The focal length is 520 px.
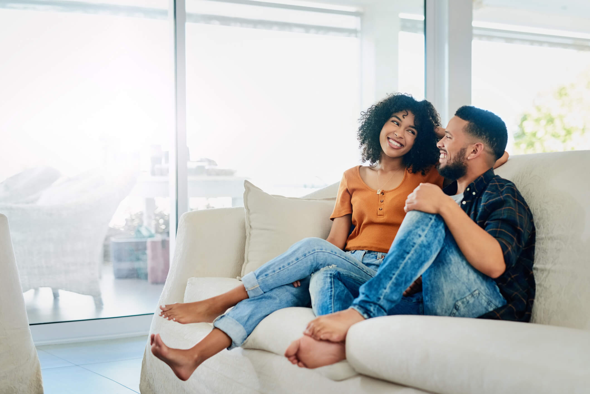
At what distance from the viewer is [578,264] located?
49.9 inches

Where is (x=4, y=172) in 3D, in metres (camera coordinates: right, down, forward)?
(-1.55, -0.13, 2.75)

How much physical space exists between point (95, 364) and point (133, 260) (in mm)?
752

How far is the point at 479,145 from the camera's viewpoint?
1590mm

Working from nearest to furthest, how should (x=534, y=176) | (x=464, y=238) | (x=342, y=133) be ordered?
1. (x=464, y=238)
2. (x=534, y=176)
3. (x=342, y=133)

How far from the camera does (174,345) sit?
1790 millimetres

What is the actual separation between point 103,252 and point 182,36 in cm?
132

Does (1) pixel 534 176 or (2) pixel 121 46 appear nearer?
(1) pixel 534 176

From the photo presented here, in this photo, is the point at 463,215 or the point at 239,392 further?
the point at 239,392

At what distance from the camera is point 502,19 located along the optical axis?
12.0 ft

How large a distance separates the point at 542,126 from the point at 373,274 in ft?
8.90

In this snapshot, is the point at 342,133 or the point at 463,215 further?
the point at 342,133

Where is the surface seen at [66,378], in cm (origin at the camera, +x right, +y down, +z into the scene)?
(-95, 76, 215)

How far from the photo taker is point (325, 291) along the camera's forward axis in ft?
4.65

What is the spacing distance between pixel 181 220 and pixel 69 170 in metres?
1.10

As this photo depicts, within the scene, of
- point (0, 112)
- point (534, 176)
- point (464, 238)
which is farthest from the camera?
point (0, 112)

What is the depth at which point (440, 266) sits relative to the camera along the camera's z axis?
4.24 ft

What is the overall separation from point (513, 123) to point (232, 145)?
2.01 metres

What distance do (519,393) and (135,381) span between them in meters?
1.66

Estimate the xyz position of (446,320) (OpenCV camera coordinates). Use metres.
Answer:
(0.33, 0.27, 1.13)

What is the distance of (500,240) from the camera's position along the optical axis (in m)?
1.27

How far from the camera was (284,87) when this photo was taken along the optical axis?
10.6 feet

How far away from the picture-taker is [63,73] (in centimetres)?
287
